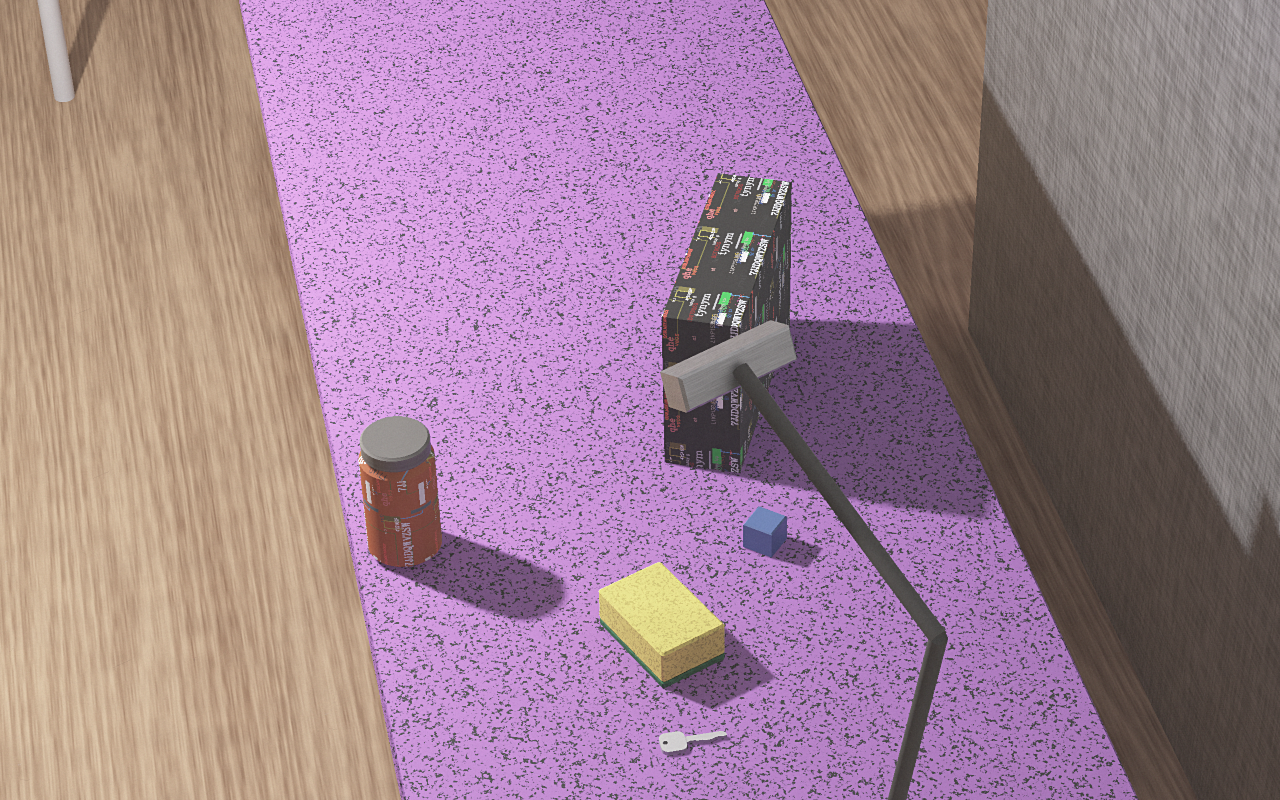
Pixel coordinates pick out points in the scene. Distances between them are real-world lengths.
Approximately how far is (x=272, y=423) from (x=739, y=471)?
1.17 meters

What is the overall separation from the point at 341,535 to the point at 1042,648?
4.072ft

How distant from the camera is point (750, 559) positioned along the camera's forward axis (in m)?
2.39

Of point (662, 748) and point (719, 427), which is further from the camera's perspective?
point (719, 427)

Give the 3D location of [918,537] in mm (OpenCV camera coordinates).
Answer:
(227, 112, 2403)

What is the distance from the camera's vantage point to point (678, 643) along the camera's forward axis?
2.26m

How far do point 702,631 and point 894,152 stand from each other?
1754mm

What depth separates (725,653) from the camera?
2.30 meters

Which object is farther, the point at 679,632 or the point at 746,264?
the point at 746,264

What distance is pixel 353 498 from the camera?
8.058 feet

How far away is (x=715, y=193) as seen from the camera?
251.5cm

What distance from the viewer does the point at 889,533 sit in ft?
7.90

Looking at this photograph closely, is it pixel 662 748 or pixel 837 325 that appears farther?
pixel 837 325

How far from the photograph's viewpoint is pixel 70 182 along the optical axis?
12.834 feet

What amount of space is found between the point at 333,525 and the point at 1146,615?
3.038 feet

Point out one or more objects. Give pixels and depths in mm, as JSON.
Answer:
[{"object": "jar", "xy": [400, 491], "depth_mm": 2330}, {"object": "block", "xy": [765, 531], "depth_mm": 2374}]

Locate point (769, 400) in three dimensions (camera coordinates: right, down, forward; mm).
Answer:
(83, 0, 1896)

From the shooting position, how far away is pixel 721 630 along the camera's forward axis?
89.60 inches
